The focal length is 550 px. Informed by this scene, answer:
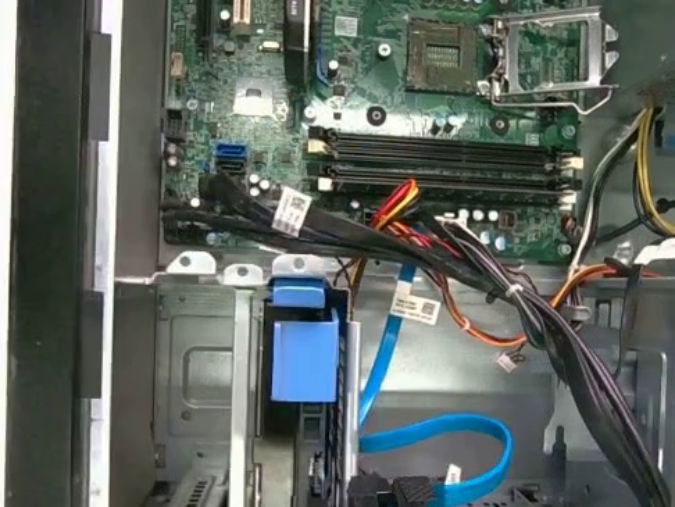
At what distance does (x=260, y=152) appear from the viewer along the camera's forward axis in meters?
0.318

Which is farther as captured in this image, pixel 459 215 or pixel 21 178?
pixel 459 215

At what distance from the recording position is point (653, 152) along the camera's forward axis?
349 mm

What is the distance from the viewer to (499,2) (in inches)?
13.22

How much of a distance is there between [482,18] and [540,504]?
29.4cm

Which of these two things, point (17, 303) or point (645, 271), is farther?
point (645, 271)

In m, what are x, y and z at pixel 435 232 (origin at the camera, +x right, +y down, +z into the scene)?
(0.049, -0.010, 0.278)

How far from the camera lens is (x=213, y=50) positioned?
32.0 centimetres

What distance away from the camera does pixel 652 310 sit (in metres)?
0.254

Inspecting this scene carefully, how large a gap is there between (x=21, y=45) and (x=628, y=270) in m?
0.280

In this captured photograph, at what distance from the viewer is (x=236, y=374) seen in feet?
0.584

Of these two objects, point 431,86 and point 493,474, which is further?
point 431,86

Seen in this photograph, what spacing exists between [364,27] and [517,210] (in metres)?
0.140

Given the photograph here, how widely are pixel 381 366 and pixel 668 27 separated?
218 mm

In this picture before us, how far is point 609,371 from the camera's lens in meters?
0.249

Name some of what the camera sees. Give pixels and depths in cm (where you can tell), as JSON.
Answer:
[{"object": "motherboard", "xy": [368, 64], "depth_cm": 32.9}, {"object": "black plug", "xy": [385, 502]}]

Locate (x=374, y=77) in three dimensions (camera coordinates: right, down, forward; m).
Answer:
(0.022, -0.103, 0.328)

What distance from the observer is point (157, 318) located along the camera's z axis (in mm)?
322
